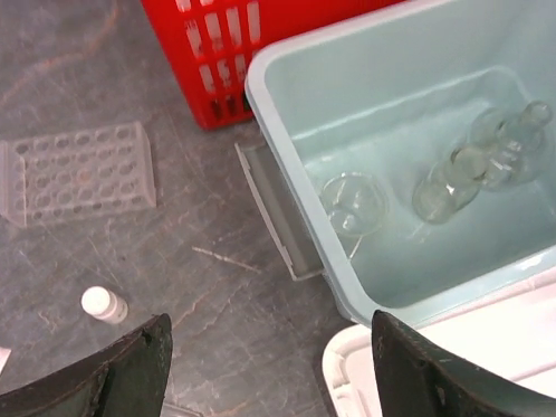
Prompt: how far till the fingertips are even with the pale bin @ (383, 77)
Response: 11.2 inches

Prompt: What direction, left or right, puts the gripper in line with the pale bin @ (383, 77)?
Response: right

